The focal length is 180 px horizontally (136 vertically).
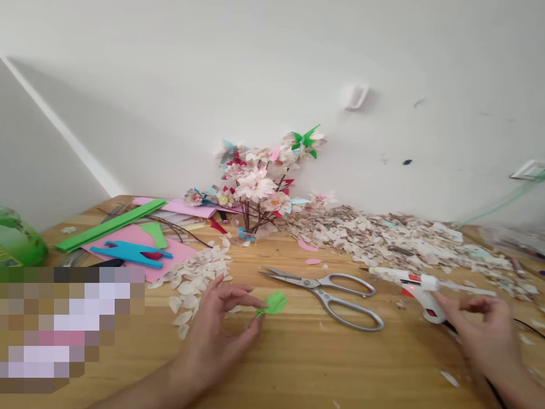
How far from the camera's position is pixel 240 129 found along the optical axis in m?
0.552

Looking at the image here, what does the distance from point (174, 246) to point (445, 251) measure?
0.702 m

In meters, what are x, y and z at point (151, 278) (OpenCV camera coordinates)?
(-0.218, 0.178, 0.313)

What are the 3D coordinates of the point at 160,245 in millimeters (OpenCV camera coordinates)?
(-245, 118, 380)

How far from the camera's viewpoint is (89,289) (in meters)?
0.311

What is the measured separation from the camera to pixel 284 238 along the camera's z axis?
0.480 meters

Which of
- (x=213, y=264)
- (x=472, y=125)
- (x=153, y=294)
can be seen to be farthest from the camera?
(x=472, y=125)

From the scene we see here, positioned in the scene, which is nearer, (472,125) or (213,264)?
(213,264)

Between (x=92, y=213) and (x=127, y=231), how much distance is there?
167 millimetres

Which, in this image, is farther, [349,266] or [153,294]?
[349,266]

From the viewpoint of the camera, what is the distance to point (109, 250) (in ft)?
1.123

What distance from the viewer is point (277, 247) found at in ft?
1.453

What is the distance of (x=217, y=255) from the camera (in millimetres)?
387

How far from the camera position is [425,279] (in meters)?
0.313

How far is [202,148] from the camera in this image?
571 mm

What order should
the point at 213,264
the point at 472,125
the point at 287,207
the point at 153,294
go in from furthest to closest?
the point at 472,125
the point at 287,207
the point at 213,264
the point at 153,294

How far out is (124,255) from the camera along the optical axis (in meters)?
0.335

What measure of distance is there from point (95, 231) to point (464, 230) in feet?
3.749

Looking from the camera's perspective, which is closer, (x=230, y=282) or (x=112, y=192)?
(x=230, y=282)

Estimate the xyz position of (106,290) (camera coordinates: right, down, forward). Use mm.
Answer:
(-305, 209, 314)

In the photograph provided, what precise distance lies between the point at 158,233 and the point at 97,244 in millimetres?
111

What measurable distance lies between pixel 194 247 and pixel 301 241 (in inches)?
10.31

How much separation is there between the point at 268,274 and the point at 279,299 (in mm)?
112
